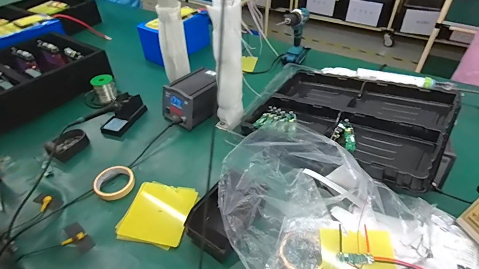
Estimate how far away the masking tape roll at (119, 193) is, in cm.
71.4
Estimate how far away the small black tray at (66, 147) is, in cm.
83.6
